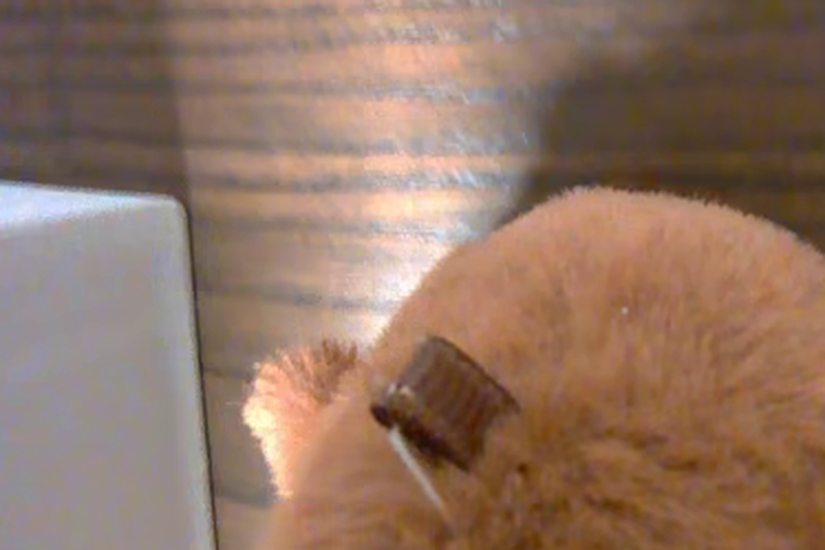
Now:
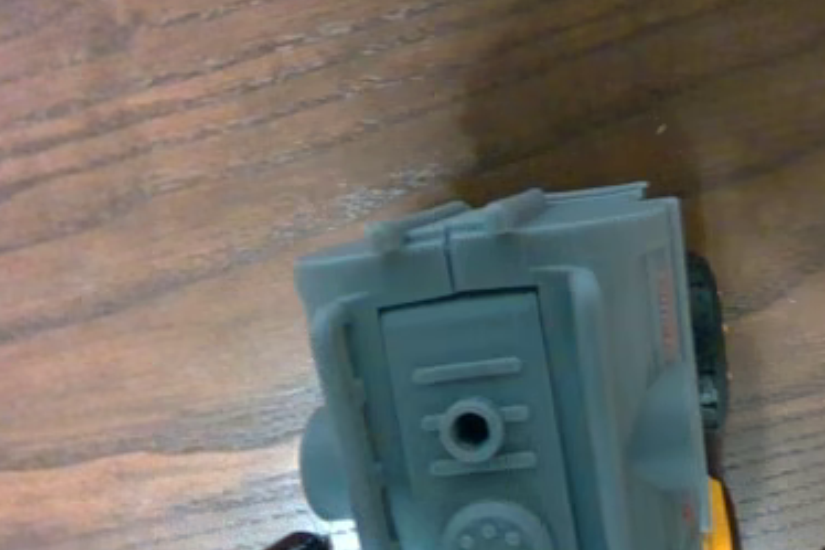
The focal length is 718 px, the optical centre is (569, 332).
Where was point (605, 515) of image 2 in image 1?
out of view
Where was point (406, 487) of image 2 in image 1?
moved
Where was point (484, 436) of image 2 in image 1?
moved
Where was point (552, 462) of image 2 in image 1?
out of view
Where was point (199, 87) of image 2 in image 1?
out of view
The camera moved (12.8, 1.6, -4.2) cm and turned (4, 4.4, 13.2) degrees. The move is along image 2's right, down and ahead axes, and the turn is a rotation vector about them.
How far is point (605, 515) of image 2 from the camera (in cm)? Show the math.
Same point in image 1: out of view, so can't triangulate
Depth ≈ 8.0 cm
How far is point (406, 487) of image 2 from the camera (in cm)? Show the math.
Same point in image 1: it moved, so can't triangulate
Depth ≈ 8.2 cm
